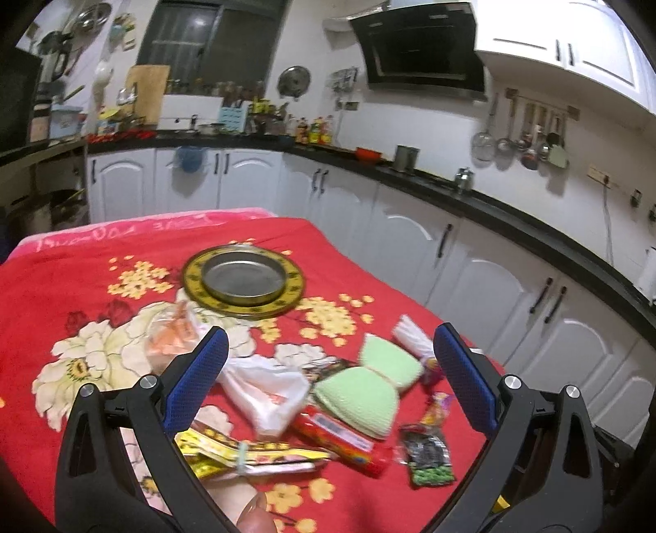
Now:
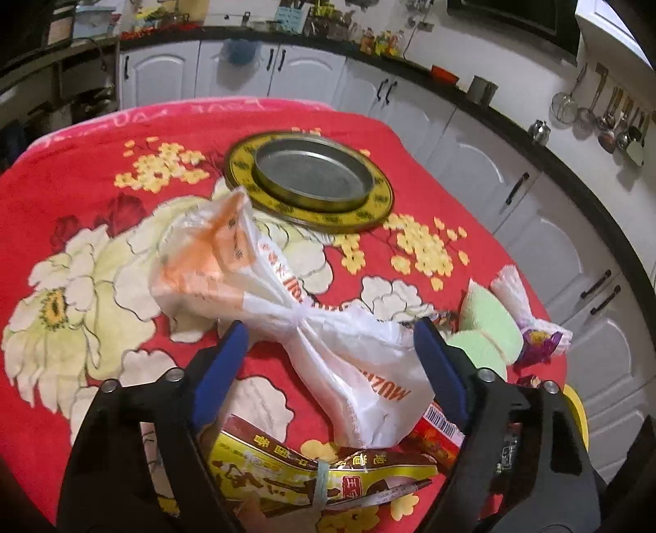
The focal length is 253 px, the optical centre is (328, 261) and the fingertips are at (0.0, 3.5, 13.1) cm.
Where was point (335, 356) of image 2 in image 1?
[247, 384]
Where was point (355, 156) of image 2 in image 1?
[275, 258]
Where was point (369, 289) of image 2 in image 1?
[281, 351]
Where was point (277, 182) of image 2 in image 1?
[217, 289]
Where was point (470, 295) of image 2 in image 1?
[365, 344]
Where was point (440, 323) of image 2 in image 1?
[333, 367]
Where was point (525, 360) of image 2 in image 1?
[427, 381]
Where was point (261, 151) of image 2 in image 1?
[206, 265]
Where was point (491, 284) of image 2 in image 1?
[392, 332]
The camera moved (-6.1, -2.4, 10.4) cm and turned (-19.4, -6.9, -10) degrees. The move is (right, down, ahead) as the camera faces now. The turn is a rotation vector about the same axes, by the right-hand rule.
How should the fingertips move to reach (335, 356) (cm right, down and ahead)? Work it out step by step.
Match in image 1: (247, 384)
Lens distortion: too large to triangulate
Depth by eye ≈ 11.6 cm
Right of the camera ≈ 0.4 cm
Down from the camera ≈ 4.6 cm
Offset = (right, down, depth) - fingertips = (0.4, 4.6, 11.6) - (0.0, 3.5, 13.1) = (0.4, 1.1, -1.5) cm
Between the fingers? yes
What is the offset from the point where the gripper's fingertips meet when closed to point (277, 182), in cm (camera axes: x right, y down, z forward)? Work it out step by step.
Match in image 1: (217, 289)
Lens distortion: too large to triangulate
Depth by eye ≈ 22.6 cm
Right of the camera ≈ -4.8 cm
Down from the camera ≈ -7.4 cm
Offset = (right, down, depth) - fingertips = (-4.8, -7.4, 22.6) - (0.0, 3.5, 13.1) = (-4.8, -10.9, 9.5) cm
Between the fingers? no
